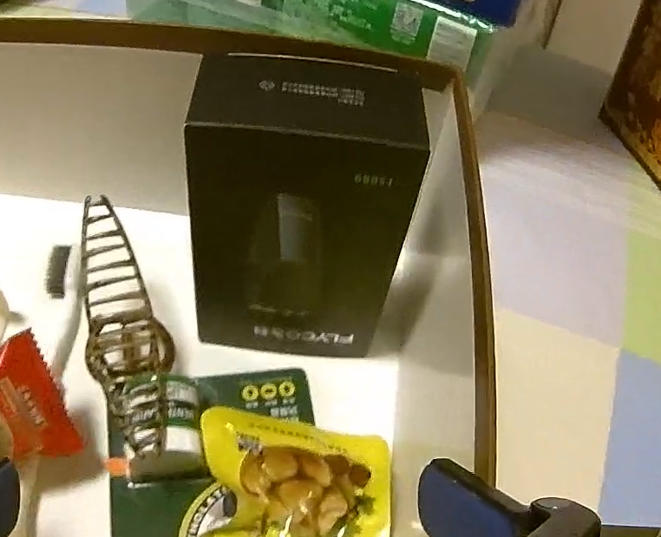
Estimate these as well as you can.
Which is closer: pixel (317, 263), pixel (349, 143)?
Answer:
Pixel (349, 143)
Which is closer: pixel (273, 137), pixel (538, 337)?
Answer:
Pixel (273, 137)
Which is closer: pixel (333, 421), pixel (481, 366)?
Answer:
Pixel (481, 366)
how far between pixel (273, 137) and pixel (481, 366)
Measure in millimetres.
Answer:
94 mm
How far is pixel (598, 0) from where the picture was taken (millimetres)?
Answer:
1046 mm
